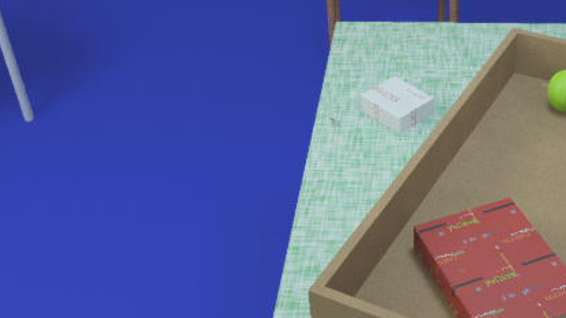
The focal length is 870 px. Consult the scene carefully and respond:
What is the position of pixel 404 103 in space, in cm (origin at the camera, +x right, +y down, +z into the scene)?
(17.4, -7.9, 123.8)

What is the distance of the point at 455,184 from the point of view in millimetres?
1129

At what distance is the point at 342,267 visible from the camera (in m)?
0.942

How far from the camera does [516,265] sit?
95.8cm

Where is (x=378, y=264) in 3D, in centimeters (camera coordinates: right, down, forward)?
(11.3, 12.5, 103.1)

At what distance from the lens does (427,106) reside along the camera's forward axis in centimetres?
124.2

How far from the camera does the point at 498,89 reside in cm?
127.0

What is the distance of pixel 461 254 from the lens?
0.980 m

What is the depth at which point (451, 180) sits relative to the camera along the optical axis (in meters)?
1.136

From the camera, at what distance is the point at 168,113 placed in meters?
2.889

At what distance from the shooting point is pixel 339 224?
1096 millimetres

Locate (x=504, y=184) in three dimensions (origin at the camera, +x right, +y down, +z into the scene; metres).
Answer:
(0.289, 0.034, 1.119)
